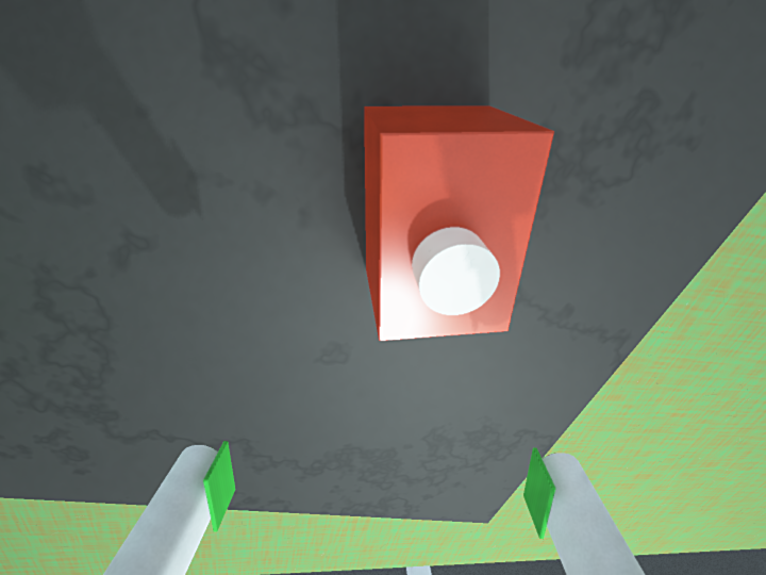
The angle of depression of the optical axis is 57 deg.
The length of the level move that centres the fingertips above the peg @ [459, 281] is 2 in.
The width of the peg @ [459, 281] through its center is 1 in.
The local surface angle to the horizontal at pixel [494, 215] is 0 deg.
